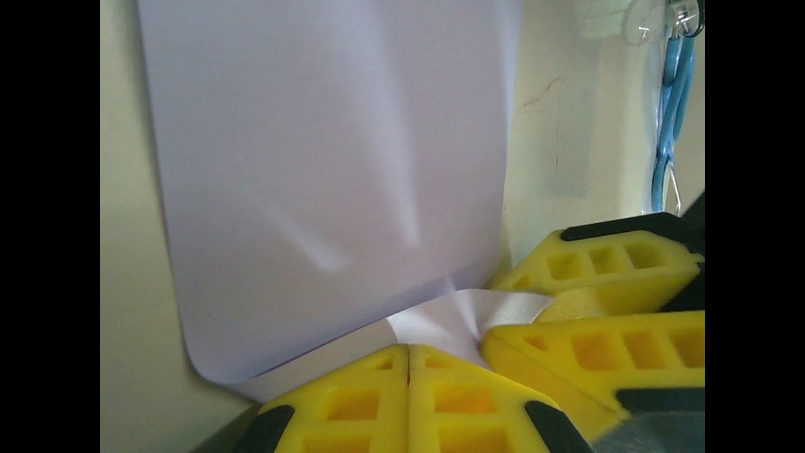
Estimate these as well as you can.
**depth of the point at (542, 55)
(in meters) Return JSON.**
{"answer_m": 0.14}

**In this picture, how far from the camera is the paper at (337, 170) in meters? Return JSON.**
{"answer_m": 0.07}

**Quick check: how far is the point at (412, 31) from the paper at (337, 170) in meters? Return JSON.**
{"answer_m": 0.04}

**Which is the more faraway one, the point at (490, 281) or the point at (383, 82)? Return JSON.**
{"answer": "point at (490, 281)"}

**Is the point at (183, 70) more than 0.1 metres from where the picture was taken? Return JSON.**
{"answer": false}

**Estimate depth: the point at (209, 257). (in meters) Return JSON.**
{"answer_m": 0.06}

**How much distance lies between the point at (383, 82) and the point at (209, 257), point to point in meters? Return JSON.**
{"answer_m": 0.05}

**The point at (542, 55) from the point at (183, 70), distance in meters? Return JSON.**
{"answer_m": 0.13}

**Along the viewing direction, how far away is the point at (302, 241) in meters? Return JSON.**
{"answer_m": 0.07}

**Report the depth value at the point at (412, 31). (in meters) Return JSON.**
{"answer_m": 0.08}

